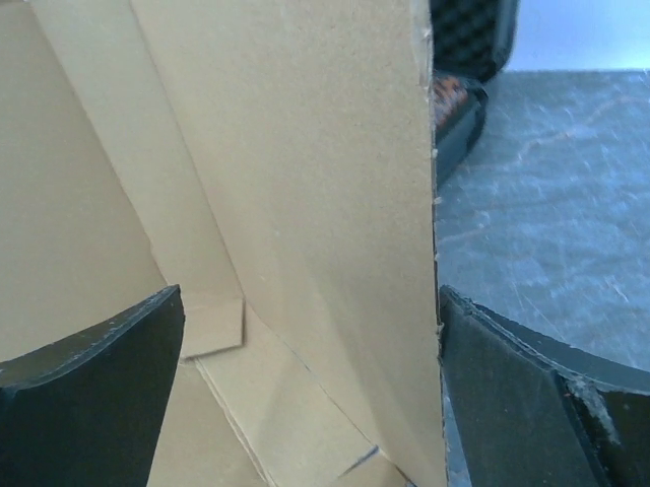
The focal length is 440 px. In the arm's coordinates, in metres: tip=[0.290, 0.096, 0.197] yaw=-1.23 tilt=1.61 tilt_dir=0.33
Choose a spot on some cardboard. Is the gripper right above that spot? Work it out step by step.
Cardboard: at (141, 144)
Where the gripper would land: (364, 451)
Error right in the picture ≈ -0.128 m
Error up in the picture ≈ 0.172 m
Picture right, in the arm's axes = (cos(yaw), sin(yaw)) = (cos(-1.23), sin(-1.23)) = (0.334, -0.942)
Picture up, in the arm's axes = (-sin(yaw), cos(yaw)) = (0.942, 0.334)
Move = error right · picture right + error up · picture up = -0.128 · (0.334, -0.942) + 0.172 · (0.942, 0.334) = (0.119, 0.178) m
Target = tip + move = (0.290, 0.096) + (0.119, 0.178) = (0.409, 0.274) m
Length of the move = √(0.119² + 0.178²) = 0.214 m
Lined up (within 0.02 m)? 0.214 ≥ 0.02, so no
